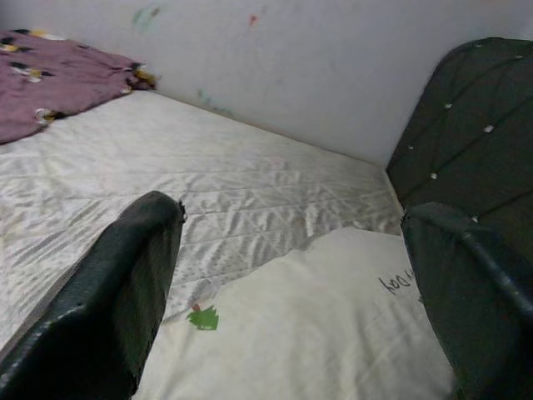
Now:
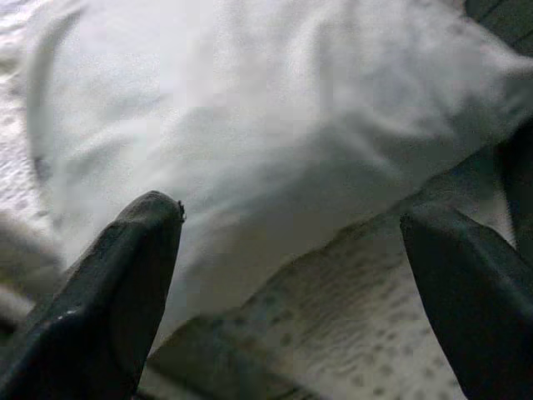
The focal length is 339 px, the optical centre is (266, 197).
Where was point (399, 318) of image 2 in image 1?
out of view
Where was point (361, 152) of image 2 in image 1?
out of view
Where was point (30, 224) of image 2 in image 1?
out of view
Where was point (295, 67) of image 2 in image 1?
out of view
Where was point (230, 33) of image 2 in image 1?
out of view
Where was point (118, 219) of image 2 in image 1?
on the gripper
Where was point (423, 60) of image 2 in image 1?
[425, 358]
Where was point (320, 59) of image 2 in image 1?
out of view
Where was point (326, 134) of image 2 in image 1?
out of view
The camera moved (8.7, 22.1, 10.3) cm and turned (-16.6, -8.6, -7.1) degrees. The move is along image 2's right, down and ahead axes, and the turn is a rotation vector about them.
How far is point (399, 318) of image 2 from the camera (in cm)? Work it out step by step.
Same point in image 1: out of view, so can't triangulate
Estimated depth ~ 31.7 cm
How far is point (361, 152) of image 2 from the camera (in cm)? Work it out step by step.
Same point in image 1: out of view, so can't triangulate
Estimated depth ~ 23.4 cm
